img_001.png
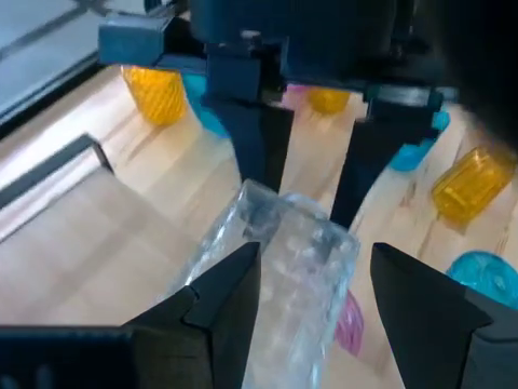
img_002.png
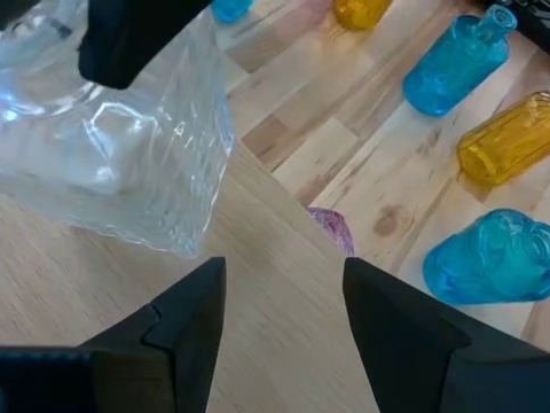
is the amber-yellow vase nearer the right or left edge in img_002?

right

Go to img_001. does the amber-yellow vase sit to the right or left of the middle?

right

